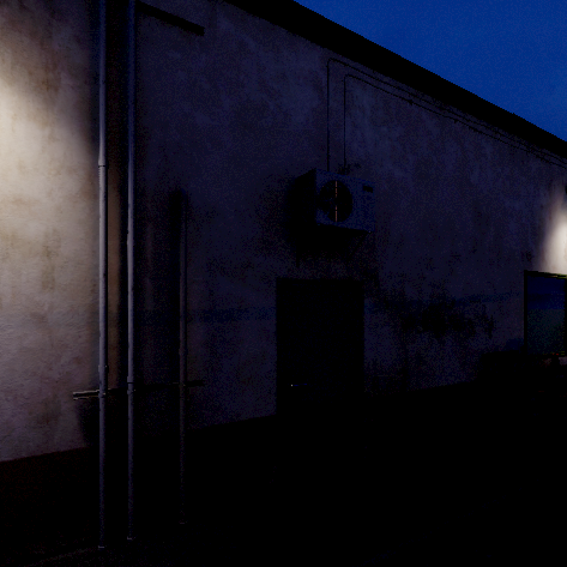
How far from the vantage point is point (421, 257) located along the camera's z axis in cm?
504

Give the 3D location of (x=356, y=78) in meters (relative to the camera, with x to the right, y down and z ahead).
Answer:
(0.89, -2.41, 4.65)

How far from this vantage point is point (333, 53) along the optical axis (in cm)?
451

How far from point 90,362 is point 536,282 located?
6982 millimetres

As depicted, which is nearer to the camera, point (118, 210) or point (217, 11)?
point (118, 210)

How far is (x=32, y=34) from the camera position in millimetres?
3182

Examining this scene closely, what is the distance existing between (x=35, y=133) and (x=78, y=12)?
1048mm

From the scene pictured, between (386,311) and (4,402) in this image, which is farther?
(386,311)

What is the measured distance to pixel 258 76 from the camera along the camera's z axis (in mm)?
4043

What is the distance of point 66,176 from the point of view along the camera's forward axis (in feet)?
10.5

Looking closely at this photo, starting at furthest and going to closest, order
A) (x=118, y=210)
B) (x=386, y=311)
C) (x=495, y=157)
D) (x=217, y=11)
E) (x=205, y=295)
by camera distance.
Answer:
1. (x=495, y=157)
2. (x=386, y=311)
3. (x=217, y=11)
4. (x=205, y=295)
5. (x=118, y=210)

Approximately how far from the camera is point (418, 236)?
198 inches

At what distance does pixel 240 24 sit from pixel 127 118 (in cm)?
154

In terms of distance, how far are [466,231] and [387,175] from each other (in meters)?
1.69

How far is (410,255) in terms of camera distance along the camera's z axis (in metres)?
4.94

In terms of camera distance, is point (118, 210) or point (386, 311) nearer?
point (118, 210)

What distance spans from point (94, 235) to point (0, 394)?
4.35ft

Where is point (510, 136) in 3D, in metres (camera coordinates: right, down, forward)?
(3.78, -2.45, 6.19)

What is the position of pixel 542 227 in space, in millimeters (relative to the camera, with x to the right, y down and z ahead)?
(4710, -1025, 6584)

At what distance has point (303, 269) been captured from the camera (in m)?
4.16

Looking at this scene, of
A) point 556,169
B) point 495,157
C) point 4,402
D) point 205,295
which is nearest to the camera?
point 4,402

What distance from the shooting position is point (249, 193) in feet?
12.9

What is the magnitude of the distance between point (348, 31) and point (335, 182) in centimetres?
193
